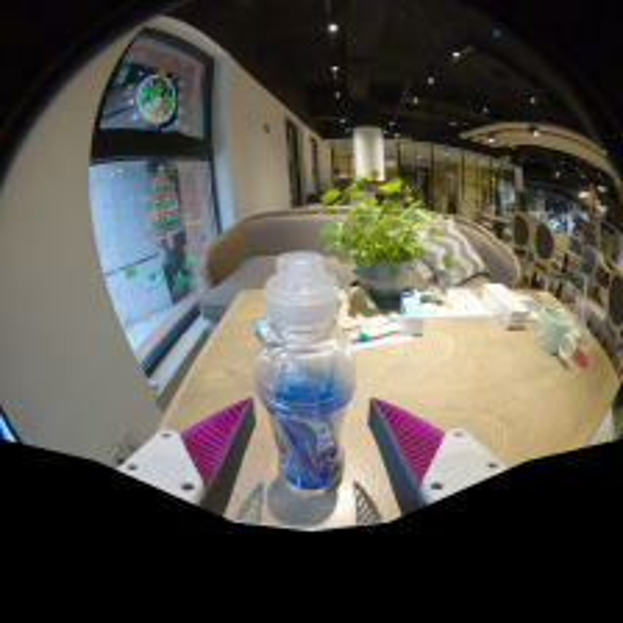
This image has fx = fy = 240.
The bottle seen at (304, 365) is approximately 6.1 centimeters in width.
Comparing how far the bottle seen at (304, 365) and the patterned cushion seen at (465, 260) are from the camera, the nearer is the bottle.
